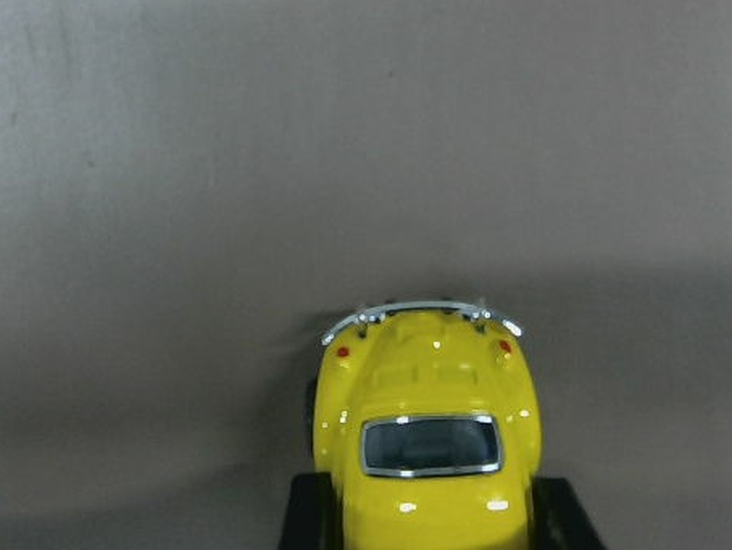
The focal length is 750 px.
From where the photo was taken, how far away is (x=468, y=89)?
162 mm

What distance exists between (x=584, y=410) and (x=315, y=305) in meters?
0.07

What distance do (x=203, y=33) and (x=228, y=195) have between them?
3.5 cm

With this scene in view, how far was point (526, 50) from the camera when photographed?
0.16 meters

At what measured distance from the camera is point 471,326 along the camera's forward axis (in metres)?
0.15

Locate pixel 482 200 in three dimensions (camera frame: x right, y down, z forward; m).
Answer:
(0.026, -0.016, 0.165)

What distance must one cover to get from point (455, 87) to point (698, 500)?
11.1 cm

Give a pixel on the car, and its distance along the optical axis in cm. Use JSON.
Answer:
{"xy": [421, 494], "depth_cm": 13.3}

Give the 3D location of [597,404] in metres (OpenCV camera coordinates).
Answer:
(0.053, 0.030, 0.172)

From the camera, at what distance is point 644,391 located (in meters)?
0.17

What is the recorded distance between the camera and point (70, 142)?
164 mm

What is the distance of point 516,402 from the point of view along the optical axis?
14.5 cm

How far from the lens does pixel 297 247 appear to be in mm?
167

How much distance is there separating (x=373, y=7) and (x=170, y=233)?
0.07 metres

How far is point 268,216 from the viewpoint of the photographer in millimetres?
166
